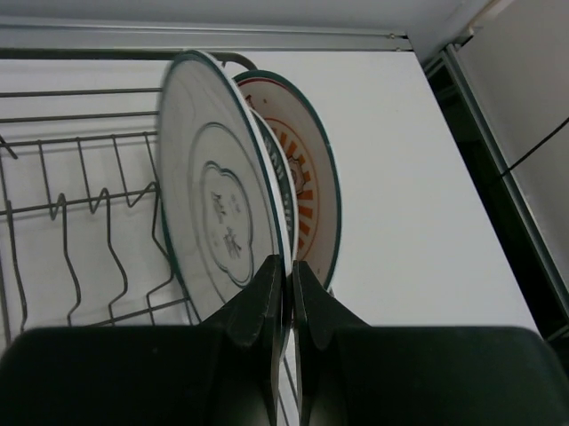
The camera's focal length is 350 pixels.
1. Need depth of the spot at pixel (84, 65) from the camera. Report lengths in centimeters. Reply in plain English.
In camera coordinates, the spot at pixel (84, 65) has a depth of 37.4 cm.
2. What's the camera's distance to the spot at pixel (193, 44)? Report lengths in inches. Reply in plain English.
The spot at pixel (193, 44) appears at a camera distance of 17.9 in.
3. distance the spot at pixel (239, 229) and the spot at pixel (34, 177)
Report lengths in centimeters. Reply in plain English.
The spot at pixel (239, 229) and the spot at pixel (34, 177) sit about 26.5 cm from each other.
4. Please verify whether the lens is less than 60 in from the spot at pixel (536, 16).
Yes
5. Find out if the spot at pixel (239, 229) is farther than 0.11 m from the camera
Yes
